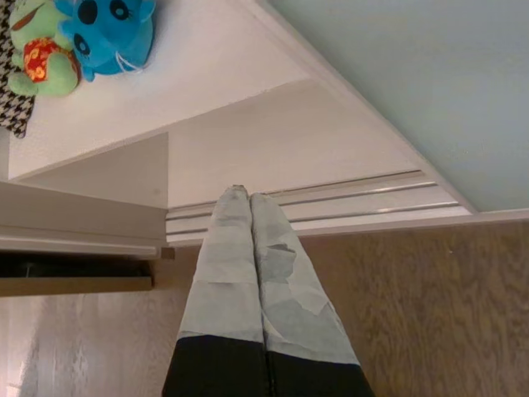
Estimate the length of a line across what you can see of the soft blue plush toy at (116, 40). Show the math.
True size: about 10.7 cm
Endpoints: (70, 40), (151, 40)
Size in pixels = 151 - 70 = 81 px
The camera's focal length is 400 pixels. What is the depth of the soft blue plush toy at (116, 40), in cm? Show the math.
Depth = focal length * true size / size in pixels = 400 * 10.7 / 81 = 52.8 cm
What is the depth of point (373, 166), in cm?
82.2
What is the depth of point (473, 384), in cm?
74.8
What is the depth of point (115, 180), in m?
1.015
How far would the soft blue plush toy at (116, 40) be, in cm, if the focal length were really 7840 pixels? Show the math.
Depth = focal length * true size / size in pixels = 7840 * 10.7 / 81 = 1035.7 cm
